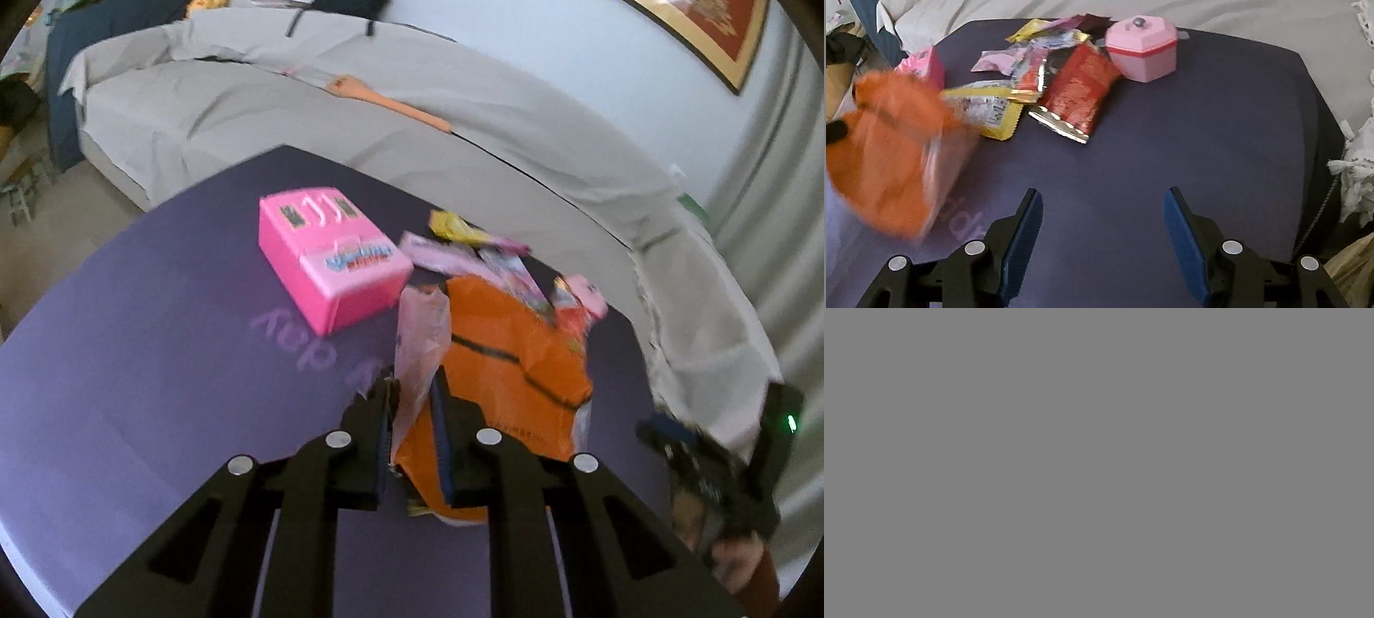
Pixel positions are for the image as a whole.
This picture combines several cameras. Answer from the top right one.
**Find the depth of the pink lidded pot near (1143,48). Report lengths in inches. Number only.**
8.4

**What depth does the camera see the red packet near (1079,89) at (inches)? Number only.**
8.2

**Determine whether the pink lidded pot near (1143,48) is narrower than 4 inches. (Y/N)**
Y

